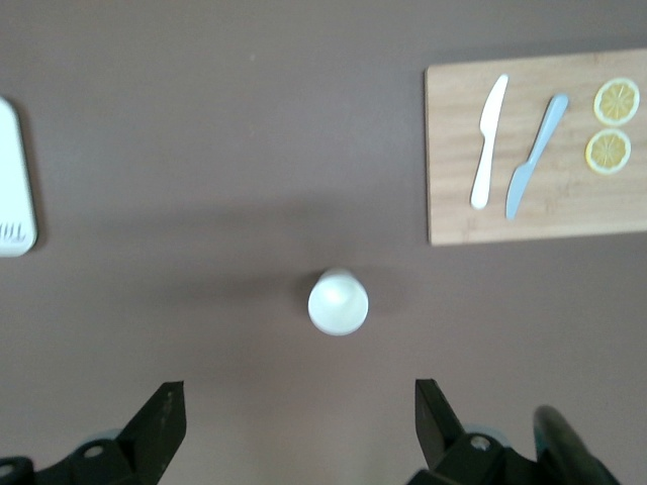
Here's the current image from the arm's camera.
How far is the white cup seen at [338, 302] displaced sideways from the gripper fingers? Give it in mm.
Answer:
right by 31 millimetres
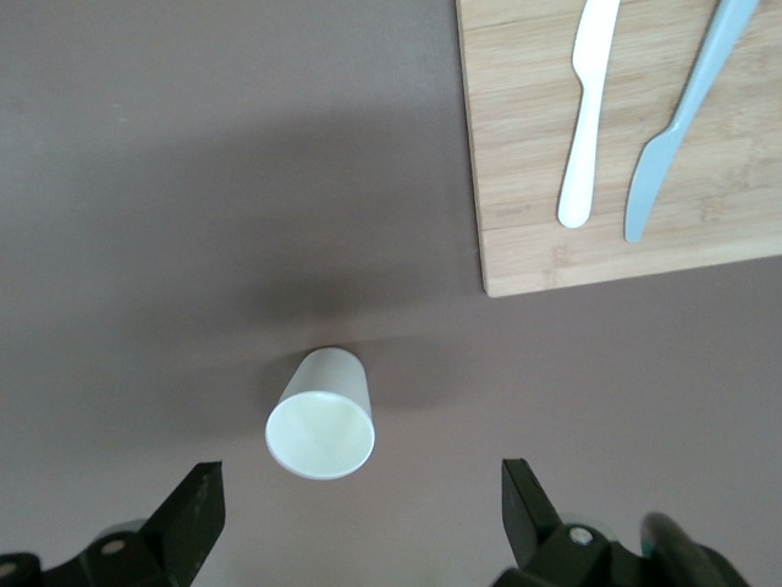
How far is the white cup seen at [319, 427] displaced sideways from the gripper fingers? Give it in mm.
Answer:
left by 47 millimetres
